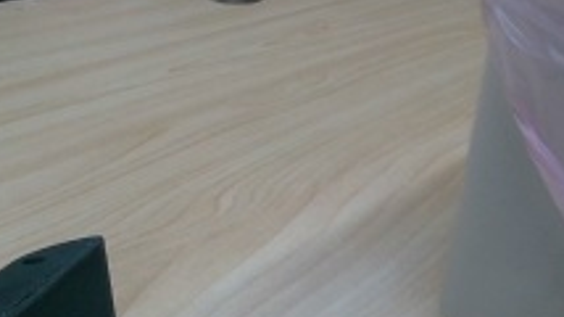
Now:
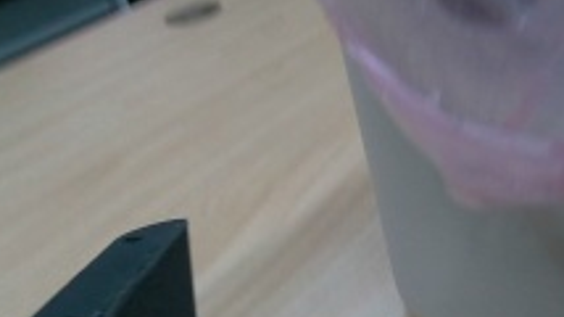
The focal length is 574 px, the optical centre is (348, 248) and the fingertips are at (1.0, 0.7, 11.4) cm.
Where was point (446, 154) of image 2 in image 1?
out of view
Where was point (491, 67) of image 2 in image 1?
out of view
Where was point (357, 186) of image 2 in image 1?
[399, 205]
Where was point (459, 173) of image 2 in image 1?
out of view
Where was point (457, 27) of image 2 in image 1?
out of view
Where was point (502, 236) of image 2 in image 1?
out of view
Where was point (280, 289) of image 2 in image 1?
[324, 288]
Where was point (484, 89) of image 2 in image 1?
out of view
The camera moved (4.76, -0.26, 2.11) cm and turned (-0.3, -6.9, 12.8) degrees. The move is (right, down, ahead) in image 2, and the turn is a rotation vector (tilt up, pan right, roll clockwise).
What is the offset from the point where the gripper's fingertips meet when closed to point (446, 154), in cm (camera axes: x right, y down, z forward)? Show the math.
Match in image 1: out of view, so can't triangulate
Estimated depth ≈ 10.0 cm
Right of the camera = (x - centre x) × depth / focal length = (446 - 348) × 10.0 / 574 = 1.7 cm
Down from the camera = (y - centre y) × depth / focal length = (154 - 248) × 10.0 / 574 = -1.6 cm
From the fingertips = (right, down, depth) - fingertips = (1.7, -1.6, 10.0) - (1.0, 0.7, 11.4) = (0.7, -2.3, -1.4) cm
If I closed now, would that point be between the fingertips? no
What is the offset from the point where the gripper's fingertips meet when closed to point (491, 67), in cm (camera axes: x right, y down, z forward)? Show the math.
Match in image 1: out of view, so can't triangulate
Estimated depth ≈ 9.4 cm
Right of the camera = (x - centre x) × depth / focal length = (491 - 348) × 9.4 / 574 = 2.3 cm
Down from the camera = (y - centre y) × depth / focal length = (67 - 248) × 9.4 / 574 = -3.0 cm
From the fingertips = (right, down, depth) - fingertips = (2.3, -3.0, 9.4) - (1.0, 0.7, 11.4) = (1.3, -3.7, -2.0) cm
If I closed now, would that point be between the fingertips? no
